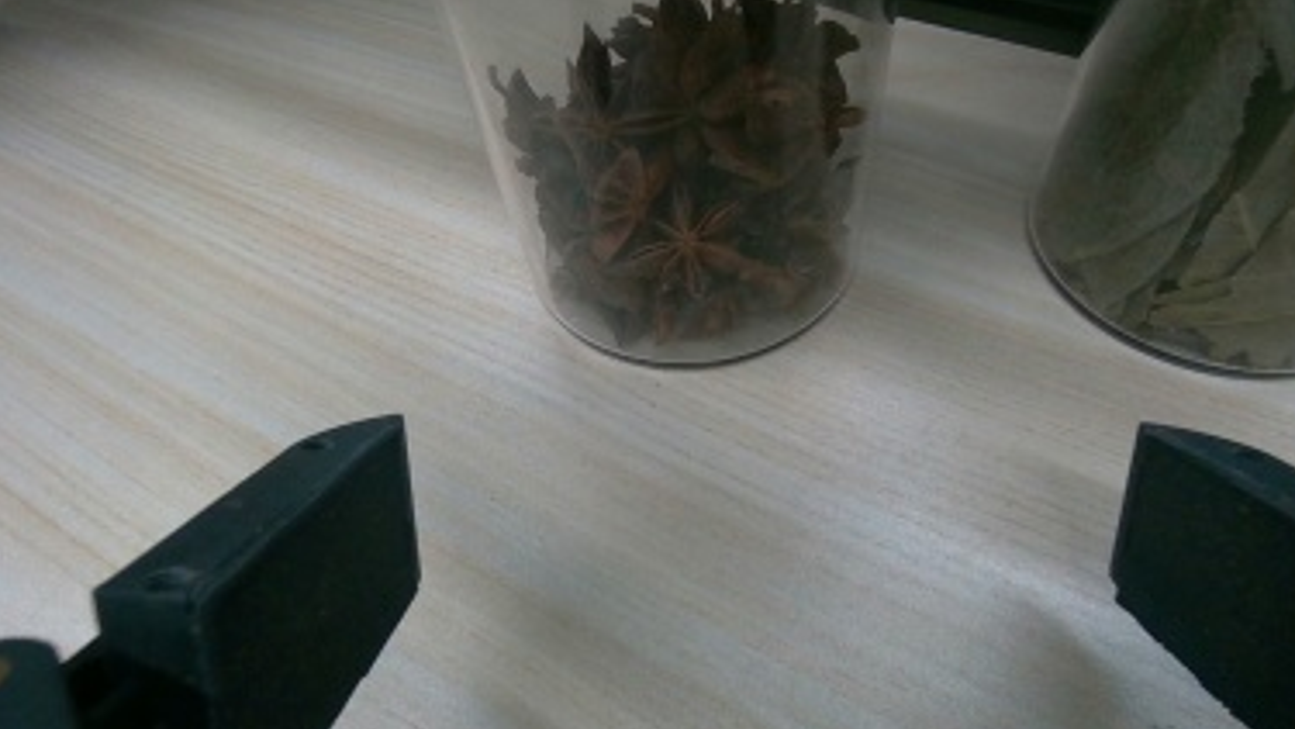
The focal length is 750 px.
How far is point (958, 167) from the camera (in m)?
0.159
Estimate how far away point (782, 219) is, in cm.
11.3
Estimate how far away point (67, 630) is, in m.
0.114
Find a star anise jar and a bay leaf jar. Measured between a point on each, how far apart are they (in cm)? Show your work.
Star anise jar: pixel (692, 171), depth ≈ 10.4 cm
Bay leaf jar: pixel (1255, 171), depth ≈ 10.0 cm
Gap in the image plane ≈ 7.6 cm
Depth gap = 10.4 - 10.0 = 0.4 cm
Straight-line distance = sqrt(gap in the image plane^2 + depth gap^2) = sqrt(7.6^2 + 0.4^2) = 7.6 cm
